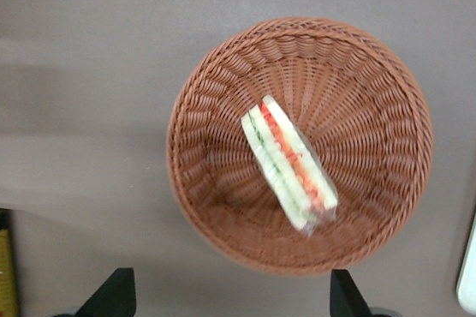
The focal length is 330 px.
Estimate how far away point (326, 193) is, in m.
0.307
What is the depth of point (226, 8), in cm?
38.0
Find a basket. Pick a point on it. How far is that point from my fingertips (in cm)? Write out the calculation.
Where the fingertips would meet: at (235, 273), depth ≈ 16.3 cm
Basket: at (346, 90), depth ≈ 38.5 cm
Ahead = object depth − fingertip depth = 38.5 − 16.3 = 22.2 cm
Right of the fingertips ≈ 11.2 cm
Down from the fingertips ≈ -14.2 cm
Straight-line distance = √(ahead² + right² + down²) = √(22.2² + 11.2² + (-14.2)²) = 28.6 cm
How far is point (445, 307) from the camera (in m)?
0.471
